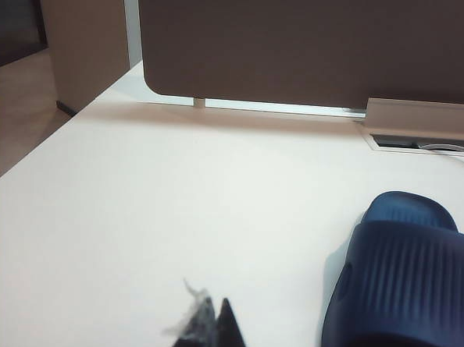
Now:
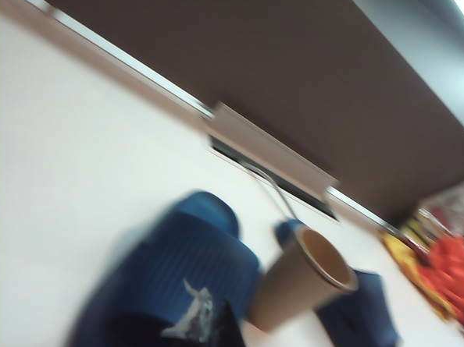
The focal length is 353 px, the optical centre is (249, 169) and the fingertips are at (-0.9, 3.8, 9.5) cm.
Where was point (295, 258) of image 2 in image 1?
out of view
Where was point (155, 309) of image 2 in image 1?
[384, 325]
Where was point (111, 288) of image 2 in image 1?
[334, 314]
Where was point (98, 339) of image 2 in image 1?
out of view
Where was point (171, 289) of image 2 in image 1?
[391, 301]
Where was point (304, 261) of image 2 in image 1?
out of view
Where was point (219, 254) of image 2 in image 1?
[433, 251]
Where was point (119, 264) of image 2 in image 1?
[333, 289]
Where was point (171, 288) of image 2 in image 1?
[391, 299]
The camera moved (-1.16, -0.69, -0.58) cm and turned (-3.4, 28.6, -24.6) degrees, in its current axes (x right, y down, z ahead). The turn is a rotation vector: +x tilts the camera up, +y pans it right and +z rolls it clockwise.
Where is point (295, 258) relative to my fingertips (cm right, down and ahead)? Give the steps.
Match in image 1: out of view, so can't triangulate
Depth by eye ≈ 34.2 cm
Right of the camera = (x − centre x) × depth ÷ focal length = (295 − 249) × 34.2 ÷ 353 = 4.5 cm
Down from the camera = (y − centre y) × depth ÷ focal length = (258 − 169) × 34.2 ÷ 353 = 8.6 cm
Offset = (right, down, depth) − fingertips = (4.5, 8.6, 34.2) − (-0.9, 3.8, 9.5) = (5.4, 4.8, 24.7) cm
Between the fingers? no
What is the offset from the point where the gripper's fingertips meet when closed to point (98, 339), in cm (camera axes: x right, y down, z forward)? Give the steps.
Match in image 1: out of view, so can't triangulate
Depth by eye ≈ 22.1 cm
Right of the camera = (x − centre x) × depth ÷ focal length = (98 − 249) × 22.1 ÷ 353 = -9.5 cm
Down from the camera = (y − centre y) × depth ÷ focal length = (339 − 169) × 22.1 ÷ 353 = 10.6 cm
Offset = (right, down, depth) − fingertips = (-9.5, 10.6, 22.1) − (-0.9, 3.8, 9.5) = (-8.6, 6.8, 12.6) cm
Between the fingers? no
